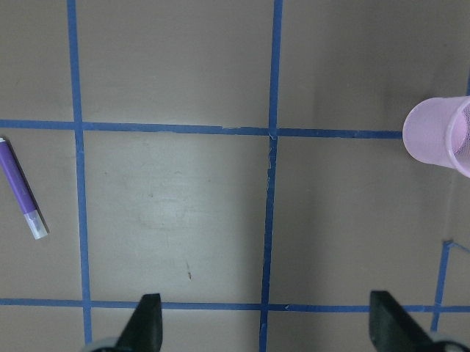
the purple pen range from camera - 42cm
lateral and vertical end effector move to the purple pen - left: 30cm; up: 5cm
